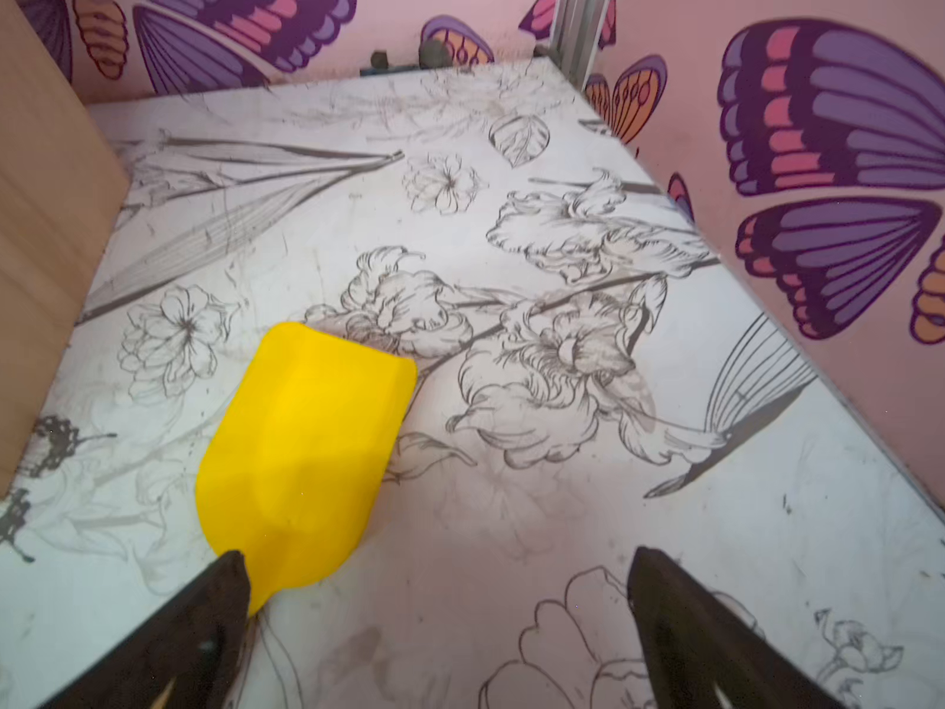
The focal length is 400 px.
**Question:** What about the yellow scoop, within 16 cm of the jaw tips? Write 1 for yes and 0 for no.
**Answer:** 1

